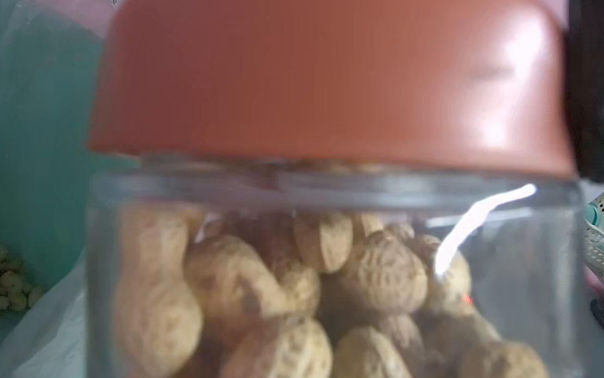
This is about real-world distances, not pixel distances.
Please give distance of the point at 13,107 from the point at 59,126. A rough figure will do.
Approx. 27 mm.
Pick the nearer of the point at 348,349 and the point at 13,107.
The point at 348,349.
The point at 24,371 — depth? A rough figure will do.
Approx. 110 mm.
